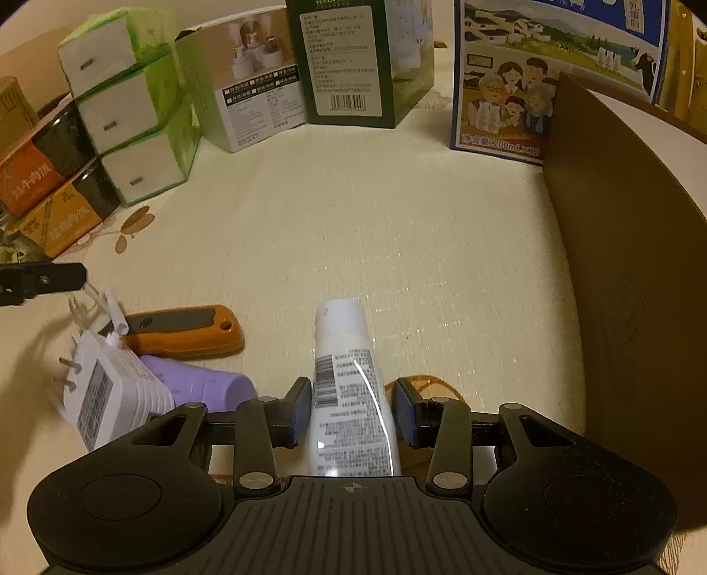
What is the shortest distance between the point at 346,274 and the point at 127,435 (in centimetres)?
17.8

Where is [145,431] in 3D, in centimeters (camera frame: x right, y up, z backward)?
(-5.3, -3.2, -6.8)

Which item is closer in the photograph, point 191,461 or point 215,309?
point 191,461

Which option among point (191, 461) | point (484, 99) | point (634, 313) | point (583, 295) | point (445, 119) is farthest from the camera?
point (445, 119)

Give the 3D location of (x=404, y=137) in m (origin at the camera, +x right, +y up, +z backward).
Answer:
(0.061, 0.202, -0.356)

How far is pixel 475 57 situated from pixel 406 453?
1.098ft

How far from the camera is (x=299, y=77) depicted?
1.200 feet

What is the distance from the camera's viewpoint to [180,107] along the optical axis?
1.139ft

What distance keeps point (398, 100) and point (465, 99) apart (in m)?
0.113

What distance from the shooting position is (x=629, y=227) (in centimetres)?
12.0

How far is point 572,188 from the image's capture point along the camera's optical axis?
0.205 metres

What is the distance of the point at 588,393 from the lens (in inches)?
5.73

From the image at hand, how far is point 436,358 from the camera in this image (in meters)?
0.178

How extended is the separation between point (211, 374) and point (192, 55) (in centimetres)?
39.4

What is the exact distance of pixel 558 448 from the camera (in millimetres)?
61

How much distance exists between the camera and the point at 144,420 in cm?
13.1

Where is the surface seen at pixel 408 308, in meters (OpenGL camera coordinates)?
(0.034, -0.001, -0.202)

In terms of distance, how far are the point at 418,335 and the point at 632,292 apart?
12.3cm

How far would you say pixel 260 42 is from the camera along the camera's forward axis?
0.300 metres

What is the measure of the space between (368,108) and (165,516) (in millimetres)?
436

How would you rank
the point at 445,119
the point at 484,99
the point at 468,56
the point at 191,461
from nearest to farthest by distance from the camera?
the point at 191,461 → the point at 468,56 → the point at 484,99 → the point at 445,119

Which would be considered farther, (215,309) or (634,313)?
(215,309)

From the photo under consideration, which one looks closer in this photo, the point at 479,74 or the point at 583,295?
the point at 583,295
